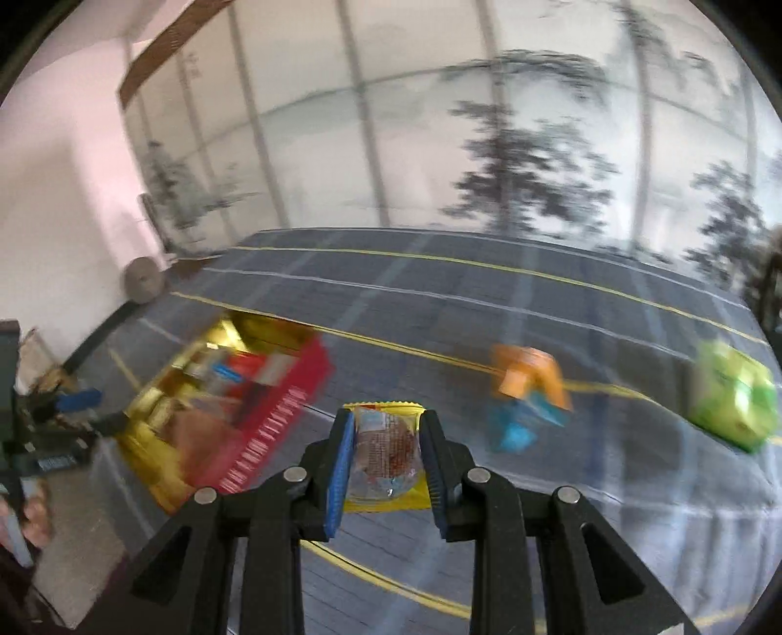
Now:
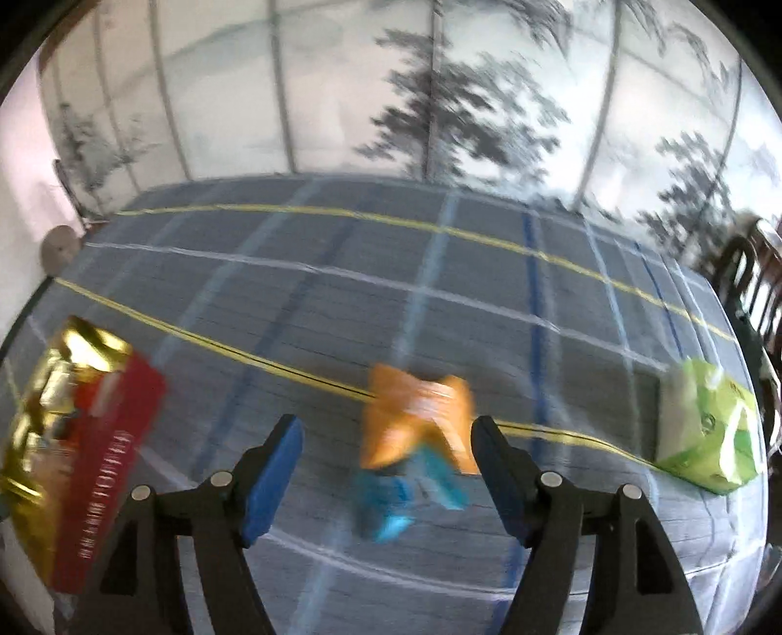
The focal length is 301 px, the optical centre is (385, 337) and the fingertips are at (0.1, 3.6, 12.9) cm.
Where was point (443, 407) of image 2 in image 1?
[547, 363]
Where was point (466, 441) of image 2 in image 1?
[559, 385]
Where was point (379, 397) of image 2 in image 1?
[498, 365]
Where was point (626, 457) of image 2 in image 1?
[663, 407]
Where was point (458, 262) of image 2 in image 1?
[539, 292]
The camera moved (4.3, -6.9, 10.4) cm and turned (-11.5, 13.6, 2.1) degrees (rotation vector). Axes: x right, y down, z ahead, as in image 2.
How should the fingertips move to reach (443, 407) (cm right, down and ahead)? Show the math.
In image 1: (547, 363)
Lens distortion: significant, but it mostly cancels in the depth
With the camera's turn undone = (547, 363) rotated by (11.5, -13.6, -2.1) degrees = (464, 298)
Disparity in y = 298 - 407 = -109 px
Pixels from centre = 298 - 337 = -39 px
Depth = (focal length × move down - pixels from centre × move ahead) / disparity = (301 × (-6.9) - (-39) × 10.4) / (-109) = (-2076.9 - (-405.6)) / (-109) = -1671.3 / (-109) = 15.3 cm
Right of the camera = (x - centre x) × depth / focal length = (443 - 385) × 15.3 / 301 = 2.9 cm
Down from the camera = (y - centre y) × depth / focal length = (407 - 337) × 15.3 / 301 = 3.6 cm
Offset = (right, down, depth) - fingertips = (2.9, 3.6, 15.3) - (0.1, 3.6, 12.9) = (2.8, 0.0, 2.4) cm
If I closed now, would that point be between the fingertips? no
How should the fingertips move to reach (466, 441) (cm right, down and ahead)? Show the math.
In image 1: (559, 385)
Lens distortion: significant, but it mostly cancels in the depth
With the camera's turn undone = (559, 385) rotated by (11.5, -13.6, -2.1) degrees = (473, 318)
Disparity in y = 318 - 441 = -123 px
Pixels from centre = 318 - 337 = -19 px
Depth = (focal length × move down - pixels from centre × move ahead) / disparity = (301 × (-6.9) - (-19) × 10.4) / (-123) = (-2076.9 - (-197.6)) / (-123) = -1879.3 / (-123) = 15.3 cm
Right of the camera ≈ 4.4 cm
Down from the camera ≈ 5.6 cm
Offset = (right, down, depth) - fingertips = (4.4, 5.6, 15.3) - (0.1, 3.6, 12.9) = (4.3, 2.0, 2.4) cm
If I closed now, would that point be between the fingertips? no
